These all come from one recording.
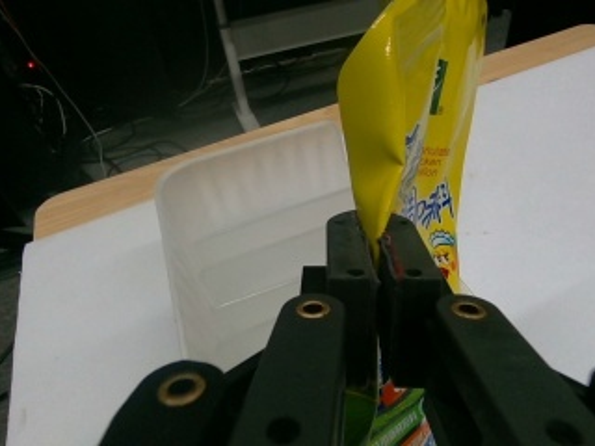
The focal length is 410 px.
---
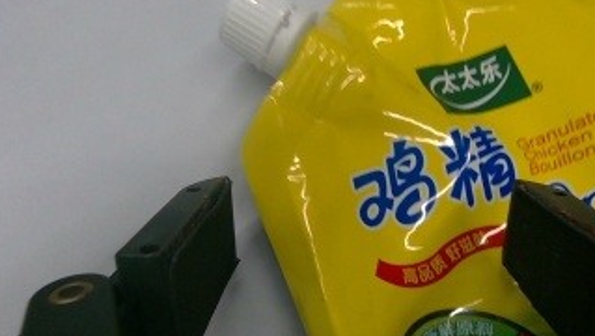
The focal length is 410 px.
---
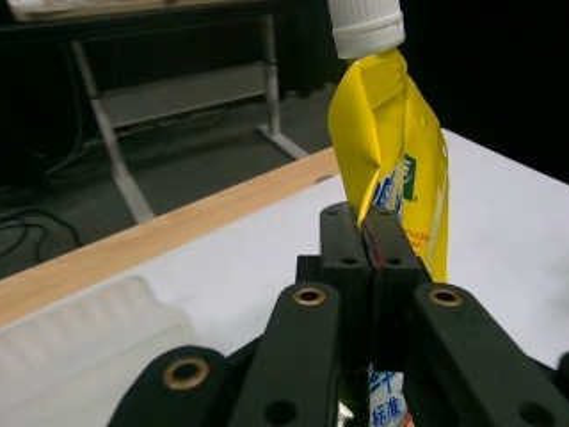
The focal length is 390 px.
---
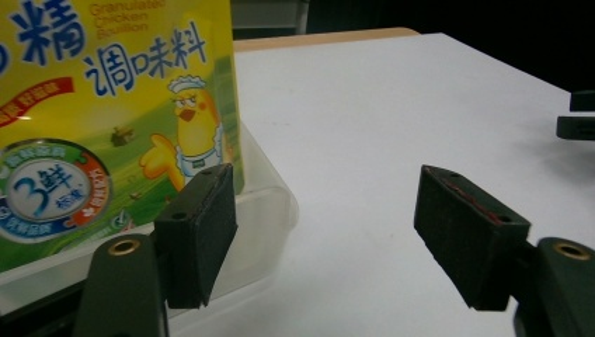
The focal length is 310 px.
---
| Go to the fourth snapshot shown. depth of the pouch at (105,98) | 0.125 m |
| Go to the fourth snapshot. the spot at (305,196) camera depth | 0.248 m |
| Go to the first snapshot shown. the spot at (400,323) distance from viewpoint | 0.078 m |
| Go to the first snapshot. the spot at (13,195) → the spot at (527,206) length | 1.409 m |
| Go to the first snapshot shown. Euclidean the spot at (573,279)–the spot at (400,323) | 0.250 m |
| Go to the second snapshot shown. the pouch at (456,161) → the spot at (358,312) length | 0.048 m |
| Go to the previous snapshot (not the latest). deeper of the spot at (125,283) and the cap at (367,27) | The spot at (125,283) |
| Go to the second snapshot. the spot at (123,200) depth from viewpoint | 0.116 m |
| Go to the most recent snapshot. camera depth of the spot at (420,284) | 0.203 m |
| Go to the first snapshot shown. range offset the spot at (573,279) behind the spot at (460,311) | 0.192 m |
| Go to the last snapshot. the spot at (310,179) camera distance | 0.263 m |
